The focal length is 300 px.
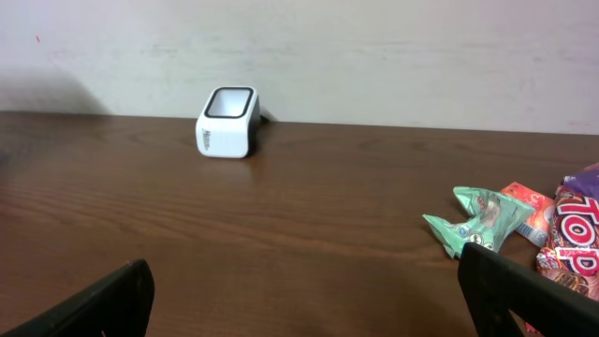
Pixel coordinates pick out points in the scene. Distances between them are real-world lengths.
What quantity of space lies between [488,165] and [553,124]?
0.641 feet

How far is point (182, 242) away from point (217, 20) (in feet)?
1.329

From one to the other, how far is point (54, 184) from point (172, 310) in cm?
32.6

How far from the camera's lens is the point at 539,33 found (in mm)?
469

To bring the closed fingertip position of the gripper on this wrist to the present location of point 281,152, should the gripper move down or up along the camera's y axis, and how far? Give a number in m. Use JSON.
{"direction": "up", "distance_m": 0.061}

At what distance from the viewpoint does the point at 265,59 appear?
0.567 metres

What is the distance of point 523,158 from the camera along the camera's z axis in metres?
0.480

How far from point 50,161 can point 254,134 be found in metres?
0.352

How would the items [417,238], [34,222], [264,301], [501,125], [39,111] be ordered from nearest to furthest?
[264,301], [417,238], [34,222], [501,125], [39,111]

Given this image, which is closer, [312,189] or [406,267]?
[406,267]

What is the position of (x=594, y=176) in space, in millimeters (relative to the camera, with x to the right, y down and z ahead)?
(331, 10, 335)

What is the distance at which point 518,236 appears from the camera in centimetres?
33.4

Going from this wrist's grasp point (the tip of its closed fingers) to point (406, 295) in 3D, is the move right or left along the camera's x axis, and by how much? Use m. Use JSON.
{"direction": "right", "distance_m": 0.100}

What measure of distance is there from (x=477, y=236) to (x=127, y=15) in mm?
668

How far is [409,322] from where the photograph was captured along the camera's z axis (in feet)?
0.831

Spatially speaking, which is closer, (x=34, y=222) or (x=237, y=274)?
(x=237, y=274)

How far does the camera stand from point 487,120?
0.554 m

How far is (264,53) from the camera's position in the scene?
0.562m

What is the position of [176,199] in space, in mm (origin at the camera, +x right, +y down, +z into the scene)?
(-162, 44, 409)

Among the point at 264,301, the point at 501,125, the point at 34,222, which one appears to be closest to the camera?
the point at 264,301

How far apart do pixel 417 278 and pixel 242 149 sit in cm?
31.7

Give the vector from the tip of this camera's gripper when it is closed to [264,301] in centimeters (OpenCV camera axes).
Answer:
(-2.9, 8.7, 17.9)

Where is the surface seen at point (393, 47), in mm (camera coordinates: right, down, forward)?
(165, -205, 516)

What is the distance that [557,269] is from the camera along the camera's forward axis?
0.890 feet

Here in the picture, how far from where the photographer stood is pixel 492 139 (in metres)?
0.537

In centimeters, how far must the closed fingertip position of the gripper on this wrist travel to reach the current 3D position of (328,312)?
19.4

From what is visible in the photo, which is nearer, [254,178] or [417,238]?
[417,238]
